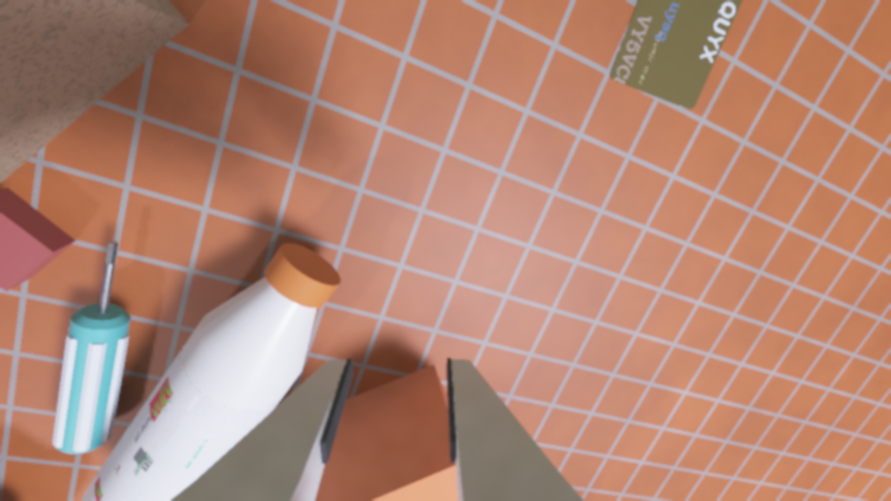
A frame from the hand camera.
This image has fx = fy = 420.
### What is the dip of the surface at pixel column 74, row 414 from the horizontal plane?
9°

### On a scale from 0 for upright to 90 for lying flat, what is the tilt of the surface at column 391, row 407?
0°

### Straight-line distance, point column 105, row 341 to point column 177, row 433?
5.4 centimeters

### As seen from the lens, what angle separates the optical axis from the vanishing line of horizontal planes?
67°

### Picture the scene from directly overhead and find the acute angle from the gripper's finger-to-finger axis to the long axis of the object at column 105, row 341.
70°

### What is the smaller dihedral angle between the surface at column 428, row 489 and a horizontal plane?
0°

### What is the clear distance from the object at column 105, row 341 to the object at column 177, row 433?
0.7 centimeters

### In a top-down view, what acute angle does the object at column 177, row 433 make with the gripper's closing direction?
53°

